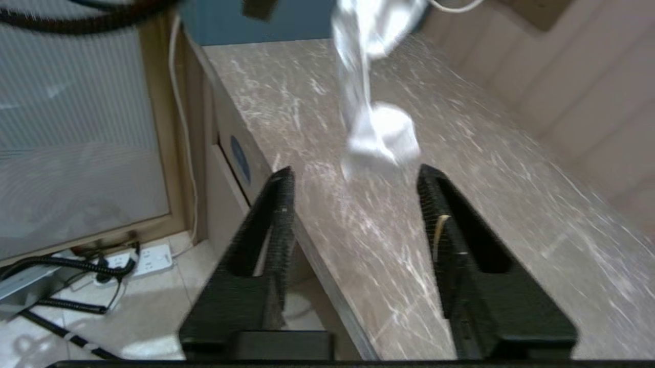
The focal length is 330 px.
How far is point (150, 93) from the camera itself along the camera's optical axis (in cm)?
74.8

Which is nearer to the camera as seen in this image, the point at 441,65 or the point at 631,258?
the point at 631,258

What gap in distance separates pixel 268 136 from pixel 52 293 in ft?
3.298

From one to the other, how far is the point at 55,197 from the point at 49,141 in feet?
0.637

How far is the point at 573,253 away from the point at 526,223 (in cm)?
7.5

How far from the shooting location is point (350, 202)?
1.326 ft

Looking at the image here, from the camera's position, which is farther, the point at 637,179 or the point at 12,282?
the point at 12,282

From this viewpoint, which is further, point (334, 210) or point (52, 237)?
point (52, 237)

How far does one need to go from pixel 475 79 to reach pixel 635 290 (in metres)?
0.458

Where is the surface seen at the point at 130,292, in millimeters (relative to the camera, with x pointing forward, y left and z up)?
(1049, 638, -346)

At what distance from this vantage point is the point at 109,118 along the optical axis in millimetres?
761

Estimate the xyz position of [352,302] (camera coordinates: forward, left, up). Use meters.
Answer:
(0.329, -0.024, -0.118)

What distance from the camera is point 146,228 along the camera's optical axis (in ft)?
3.655

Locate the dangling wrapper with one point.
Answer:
(380,133)

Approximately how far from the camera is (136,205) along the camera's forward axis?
1022 millimetres

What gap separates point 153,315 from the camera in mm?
1024

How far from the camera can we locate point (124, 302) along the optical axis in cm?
102.6

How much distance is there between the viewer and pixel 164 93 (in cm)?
75.9
